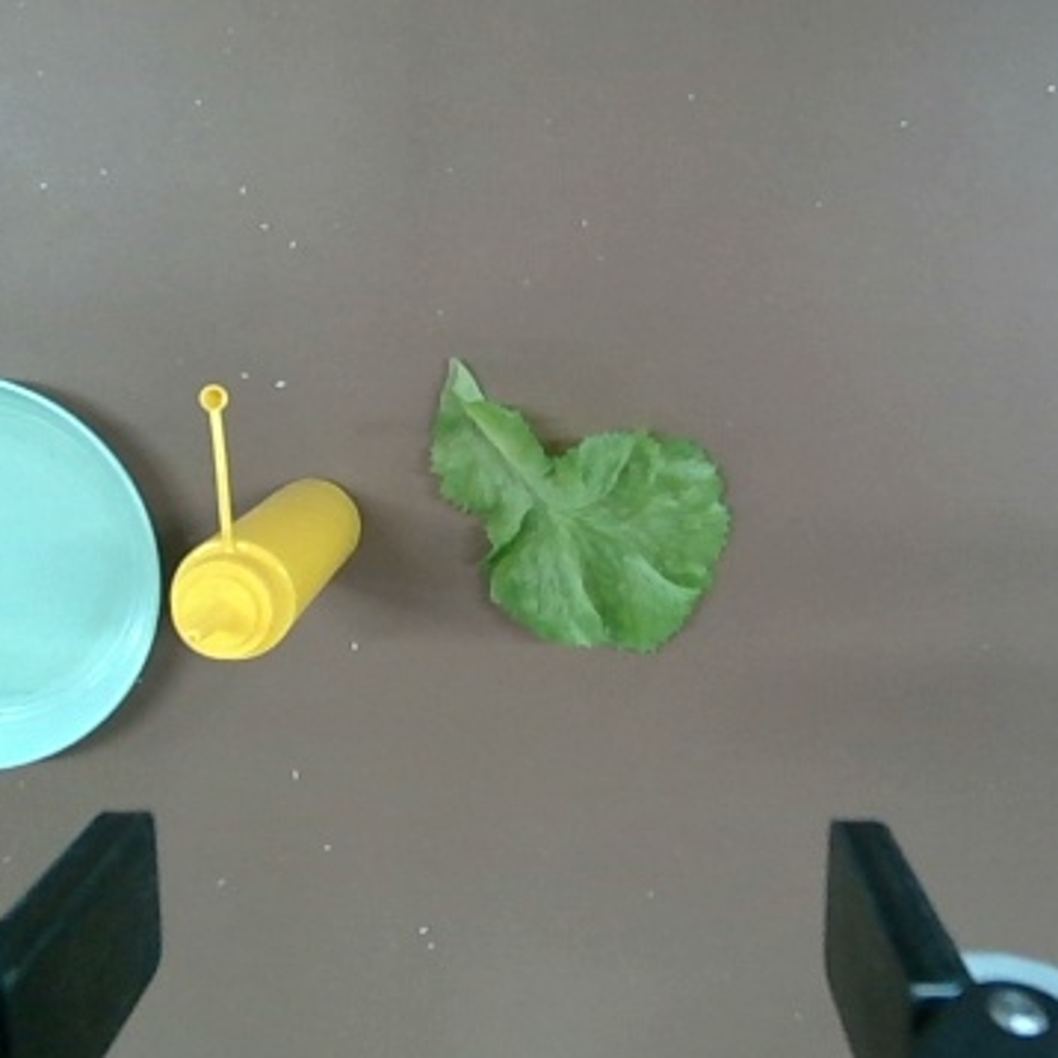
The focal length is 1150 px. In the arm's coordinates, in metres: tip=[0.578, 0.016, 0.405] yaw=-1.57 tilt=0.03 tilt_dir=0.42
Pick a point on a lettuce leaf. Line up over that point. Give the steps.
Lettuce leaf: pixel (607, 527)
Spot straight below the gripper: (557, 479)
Offset right in the picture ~ 0.025 m
Offset up in the picture ~ -0.025 m
Picture right, in the arm's axes = (cos(yaw), sin(yaw)) = (cos(-1.57), sin(-1.57)) = (0.001, -1.000)
Picture up, in the arm's axes = (-sin(yaw), cos(yaw)) = (1.000, 0.001)
Move = offset right * picture right + offset up * picture up = 0.025 * (0.001, -1.000) + (-0.025) * (1.000, 0.001) = (-0.025, -0.025) m
Target = tip + move = (0.578, 0.016) + (-0.025, -0.025) = (0.553, -0.009) m
Length of the move = sqrt((-0.025)**2 + (-0.025)**2) = 0.035 m
Lined up before moving (within 0.02 m)? 0.035 >= 0.02, so no
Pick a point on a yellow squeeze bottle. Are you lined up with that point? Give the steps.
Yellow squeeze bottle: pixel (252, 580)
Spot straight below the gripper: (557, 479)
Offset right in the picture ~ -0.110 m
Offset up in the picture ~ -0.018 m
Picture right, in the arm's axes = (cos(yaw), sin(yaw)) = (cos(-1.57), sin(-1.57)) = (0.001, -1.000)
Picture up, in the arm's axes = (-sin(yaw), cos(yaw)) = (1.000, 0.001)
Move = offset right * picture right + offset up * picture up = -0.110 * (0.001, -1.000) + (-0.018) * (1.000, 0.001) = (-0.018, 0.110) m
Target = tip + move = (0.578, 0.016) + (-0.018, 0.110) = (0.560, 0.126) m
Length of the move = sqrt((-0.018)**2 + 0.110**2) = 0.111 m
Lined up (within 0.02 m)? 0.111 >= 0.02, so no
